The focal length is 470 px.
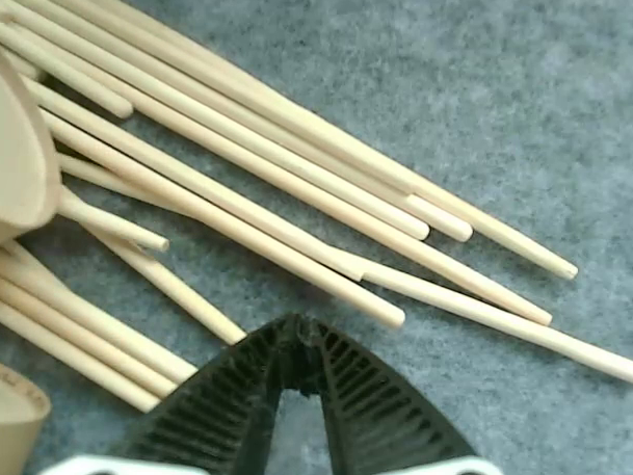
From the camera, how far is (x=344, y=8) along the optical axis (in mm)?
151

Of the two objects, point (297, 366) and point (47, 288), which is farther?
point (47, 288)

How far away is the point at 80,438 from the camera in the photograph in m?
0.134

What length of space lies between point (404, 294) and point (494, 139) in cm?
5.6

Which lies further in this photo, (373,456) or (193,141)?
(193,141)

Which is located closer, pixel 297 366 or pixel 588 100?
pixel 297 366

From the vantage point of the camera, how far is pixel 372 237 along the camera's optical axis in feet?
0.450

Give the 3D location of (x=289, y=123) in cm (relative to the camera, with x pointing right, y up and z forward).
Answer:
(-0.8, 3.4, 13.8)

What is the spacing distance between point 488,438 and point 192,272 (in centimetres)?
9.7

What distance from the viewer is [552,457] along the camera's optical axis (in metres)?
0.129

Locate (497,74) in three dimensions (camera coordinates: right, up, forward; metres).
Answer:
(0.057, 0.051, 0.147)

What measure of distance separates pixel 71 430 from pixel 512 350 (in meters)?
0.127

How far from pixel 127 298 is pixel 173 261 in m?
0.017

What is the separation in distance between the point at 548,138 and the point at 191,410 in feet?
0.414

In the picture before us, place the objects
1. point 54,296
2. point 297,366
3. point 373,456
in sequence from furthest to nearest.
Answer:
point 54,296 → point 297,366 → point 373,456

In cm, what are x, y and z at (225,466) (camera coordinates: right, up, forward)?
(-1.4, -3.6, 7.4)

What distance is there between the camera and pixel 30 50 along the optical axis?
5.70 inches

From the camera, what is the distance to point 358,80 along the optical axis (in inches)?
5.79

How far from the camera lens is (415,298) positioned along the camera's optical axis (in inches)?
5.30

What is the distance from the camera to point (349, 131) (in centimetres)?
14.5

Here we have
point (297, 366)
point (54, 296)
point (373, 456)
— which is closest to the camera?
point (373, 456)

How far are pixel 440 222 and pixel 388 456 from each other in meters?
0.075

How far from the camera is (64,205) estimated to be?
13.8cm
